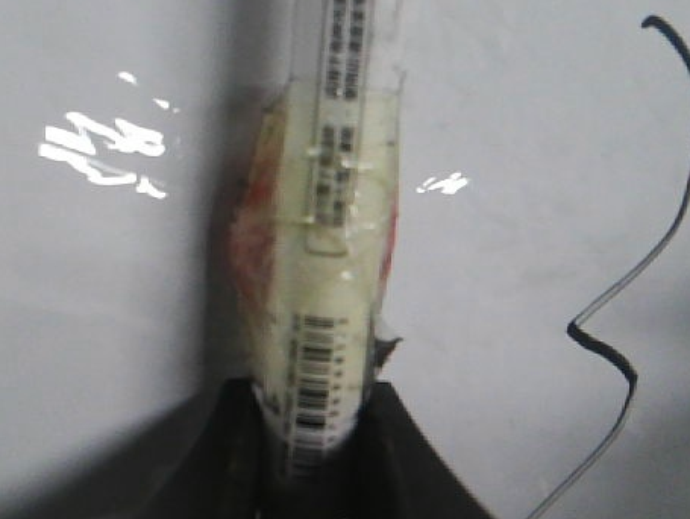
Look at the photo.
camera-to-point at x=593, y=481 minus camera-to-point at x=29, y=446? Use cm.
7.8 centimetres, approximately.
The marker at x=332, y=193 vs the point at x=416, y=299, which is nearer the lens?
It's the marker at x=332, y=193.
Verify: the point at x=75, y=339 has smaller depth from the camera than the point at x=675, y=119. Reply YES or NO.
YES.
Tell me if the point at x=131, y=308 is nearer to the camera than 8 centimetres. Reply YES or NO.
NO.
